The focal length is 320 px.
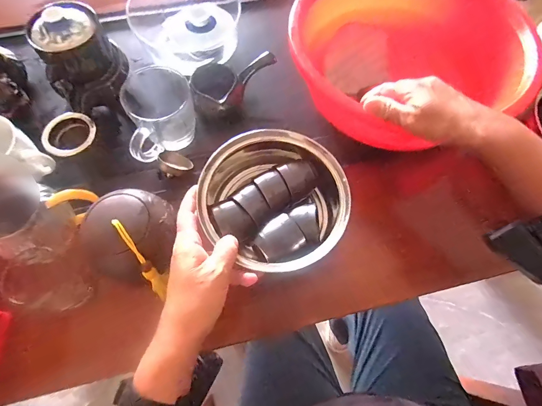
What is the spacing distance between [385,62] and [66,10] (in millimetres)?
455

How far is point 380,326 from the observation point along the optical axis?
1.892 ft

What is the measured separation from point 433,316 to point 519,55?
916 millimetres

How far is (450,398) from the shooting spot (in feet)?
1.655

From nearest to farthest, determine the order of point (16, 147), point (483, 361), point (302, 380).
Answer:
point (16, 147)
point (302, 380)
point (483, 361)

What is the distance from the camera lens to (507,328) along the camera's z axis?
1.039 metres

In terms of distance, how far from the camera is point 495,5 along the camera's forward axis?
45.7cm

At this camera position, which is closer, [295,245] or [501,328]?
[295,245]

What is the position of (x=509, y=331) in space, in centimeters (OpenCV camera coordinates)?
(78.3, 42.1, 103.6)

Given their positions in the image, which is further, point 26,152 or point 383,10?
point 383,10

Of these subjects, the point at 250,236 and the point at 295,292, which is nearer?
the point at 250,236

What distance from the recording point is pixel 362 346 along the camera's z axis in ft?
1.892

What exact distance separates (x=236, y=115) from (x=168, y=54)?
0.563 ft

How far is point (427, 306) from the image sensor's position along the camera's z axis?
110.9 centimetres

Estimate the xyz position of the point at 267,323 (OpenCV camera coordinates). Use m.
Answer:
(-0.005, 0.161, 0.422)

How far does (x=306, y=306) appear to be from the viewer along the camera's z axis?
1.430 ft

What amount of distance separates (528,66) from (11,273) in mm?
695

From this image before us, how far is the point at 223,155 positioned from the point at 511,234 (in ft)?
0.998

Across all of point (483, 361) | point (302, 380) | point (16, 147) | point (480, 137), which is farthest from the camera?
point (483, 361)

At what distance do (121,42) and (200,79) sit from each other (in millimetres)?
185

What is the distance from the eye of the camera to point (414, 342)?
0.554 meters

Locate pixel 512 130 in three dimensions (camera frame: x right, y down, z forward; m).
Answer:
(0.224, -0.067, 0.293)

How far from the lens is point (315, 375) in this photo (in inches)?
20.38
